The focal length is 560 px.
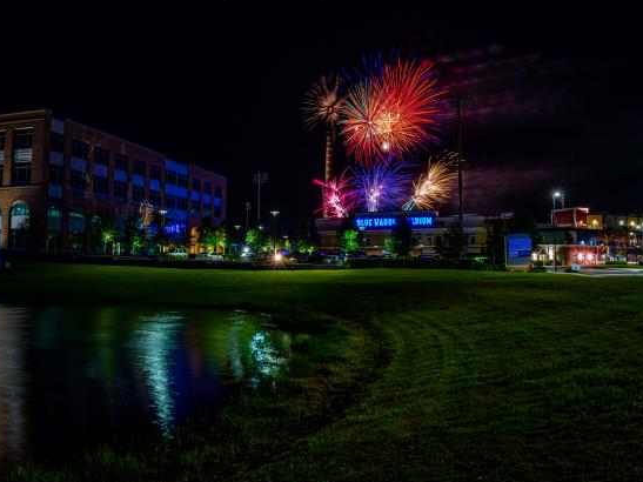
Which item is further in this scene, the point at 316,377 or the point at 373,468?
the point at 316,377

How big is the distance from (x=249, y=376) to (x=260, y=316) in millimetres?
11202

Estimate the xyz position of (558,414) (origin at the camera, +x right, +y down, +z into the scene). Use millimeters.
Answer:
(2886, 2111, 6927)

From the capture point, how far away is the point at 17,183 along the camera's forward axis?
75288 millimetres

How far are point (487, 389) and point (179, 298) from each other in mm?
22081

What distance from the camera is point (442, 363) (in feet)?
37.4

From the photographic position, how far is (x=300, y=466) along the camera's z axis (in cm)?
590

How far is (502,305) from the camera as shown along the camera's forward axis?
1898 centimetres

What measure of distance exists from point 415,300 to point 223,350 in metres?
11.0

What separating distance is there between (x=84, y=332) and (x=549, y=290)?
1680 cm

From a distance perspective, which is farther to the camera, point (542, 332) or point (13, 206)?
point (13, 206)

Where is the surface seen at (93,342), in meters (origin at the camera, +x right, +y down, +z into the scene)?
(-6.33, 2.82, 15.37)

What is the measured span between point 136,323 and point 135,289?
13351 millimetres

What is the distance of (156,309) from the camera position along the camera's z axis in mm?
24423

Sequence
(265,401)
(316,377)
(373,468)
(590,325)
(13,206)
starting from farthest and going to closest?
(13,206)
(590,325)
(316,377)
(265,401)
(373,468)

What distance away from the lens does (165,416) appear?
28.2ft

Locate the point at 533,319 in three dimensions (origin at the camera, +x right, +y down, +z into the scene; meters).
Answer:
(5.70, 2.11, 15.32)

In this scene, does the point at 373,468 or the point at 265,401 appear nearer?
the point at 373,468

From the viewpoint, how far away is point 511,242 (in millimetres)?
50646

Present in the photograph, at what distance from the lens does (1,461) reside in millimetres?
6606

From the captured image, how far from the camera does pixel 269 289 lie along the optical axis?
31.4 meters

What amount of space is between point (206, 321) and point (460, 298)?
9.92 m

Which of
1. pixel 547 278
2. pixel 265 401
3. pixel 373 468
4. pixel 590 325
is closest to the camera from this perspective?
pixel 373 468
